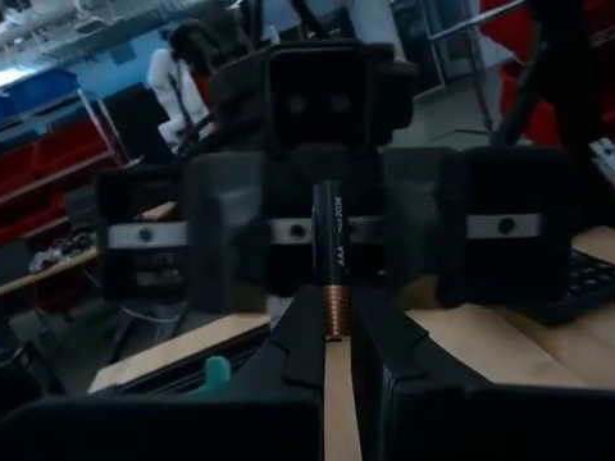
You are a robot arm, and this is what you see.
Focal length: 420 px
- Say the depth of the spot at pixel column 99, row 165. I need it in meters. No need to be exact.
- 3.0 m
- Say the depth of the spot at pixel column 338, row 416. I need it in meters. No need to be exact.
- 0.4 m
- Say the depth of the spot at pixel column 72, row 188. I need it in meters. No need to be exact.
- 3.0 m
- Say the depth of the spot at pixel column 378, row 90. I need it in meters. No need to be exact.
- 0.2 m
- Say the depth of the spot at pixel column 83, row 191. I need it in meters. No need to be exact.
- 2.9 m
